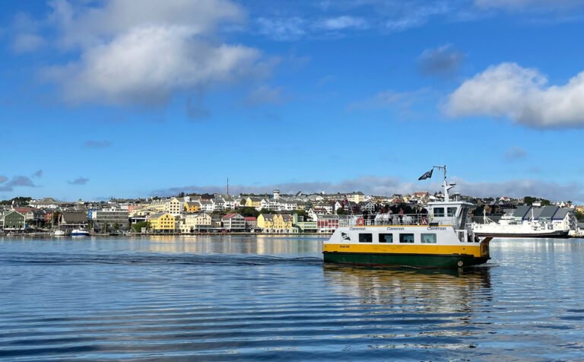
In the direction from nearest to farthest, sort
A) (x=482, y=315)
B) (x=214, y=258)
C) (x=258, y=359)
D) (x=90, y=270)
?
1. (x=258, y=359)
2. (x=482, y=315)
3. (x=90, y=270)
4. (x=214, y=258)

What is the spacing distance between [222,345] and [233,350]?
644 millimetres

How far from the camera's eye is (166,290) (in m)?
26.7

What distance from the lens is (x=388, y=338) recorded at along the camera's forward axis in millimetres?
15523

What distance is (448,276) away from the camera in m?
34.8

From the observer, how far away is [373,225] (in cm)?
4119

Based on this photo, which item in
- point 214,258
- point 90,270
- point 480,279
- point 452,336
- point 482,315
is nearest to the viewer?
point 452,336

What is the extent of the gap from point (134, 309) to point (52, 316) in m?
2.85

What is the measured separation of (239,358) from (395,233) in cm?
2816

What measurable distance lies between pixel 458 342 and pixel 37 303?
1575cm

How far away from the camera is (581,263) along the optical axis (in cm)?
5016

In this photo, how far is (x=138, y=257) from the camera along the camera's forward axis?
58.4 meters

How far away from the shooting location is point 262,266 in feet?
146

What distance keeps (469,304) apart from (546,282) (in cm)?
1172

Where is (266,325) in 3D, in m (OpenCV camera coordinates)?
(-0.76, 4.30, 17.20)

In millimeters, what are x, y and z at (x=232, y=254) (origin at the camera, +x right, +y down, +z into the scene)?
(-6779, 8333, 65438)

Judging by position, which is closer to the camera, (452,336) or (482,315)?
(452,336)

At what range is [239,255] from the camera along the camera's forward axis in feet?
208

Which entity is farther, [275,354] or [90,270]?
[90,270]

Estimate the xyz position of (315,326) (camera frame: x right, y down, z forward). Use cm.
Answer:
(70, 427, 1689)

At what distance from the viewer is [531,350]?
550 inches

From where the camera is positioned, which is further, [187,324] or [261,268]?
[261,268]

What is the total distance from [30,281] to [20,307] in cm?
1164
